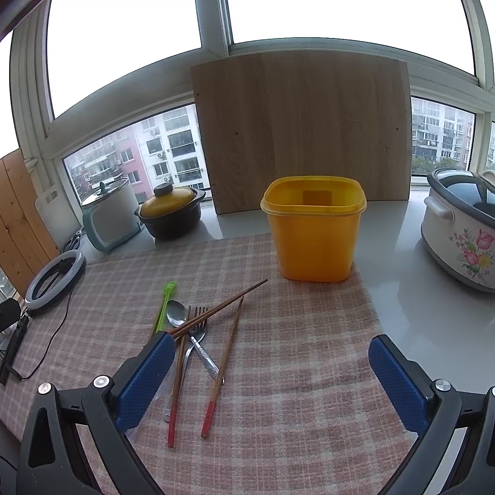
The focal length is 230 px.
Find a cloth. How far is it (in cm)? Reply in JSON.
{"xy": [305, 418], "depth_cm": 21.9}
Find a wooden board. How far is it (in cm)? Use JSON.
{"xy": [302, 112], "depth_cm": 46.6}
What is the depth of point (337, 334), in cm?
30.1
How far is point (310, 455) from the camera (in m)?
0.18
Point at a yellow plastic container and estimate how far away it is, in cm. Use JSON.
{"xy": [313, 212], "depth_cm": 28.3}
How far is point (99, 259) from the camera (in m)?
0.53
